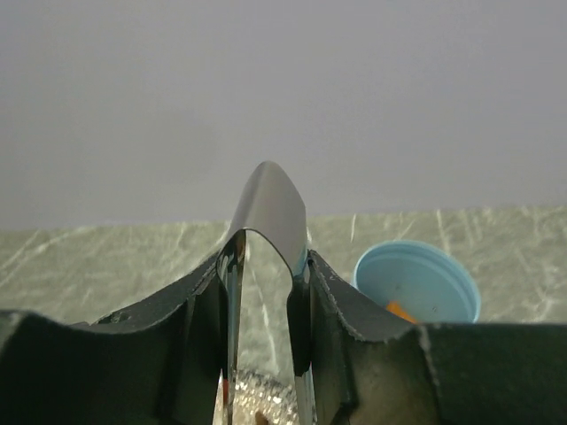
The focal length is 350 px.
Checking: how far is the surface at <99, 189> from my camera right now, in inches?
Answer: 20.4 in
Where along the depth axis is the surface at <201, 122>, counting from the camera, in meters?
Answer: 0.468 m
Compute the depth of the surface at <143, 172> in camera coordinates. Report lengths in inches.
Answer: 20.0 in
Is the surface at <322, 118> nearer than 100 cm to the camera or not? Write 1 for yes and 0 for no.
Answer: 1
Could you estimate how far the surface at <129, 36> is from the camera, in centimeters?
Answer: 39.0 cm
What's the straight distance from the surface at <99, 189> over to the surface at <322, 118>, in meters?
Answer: 0.345 m
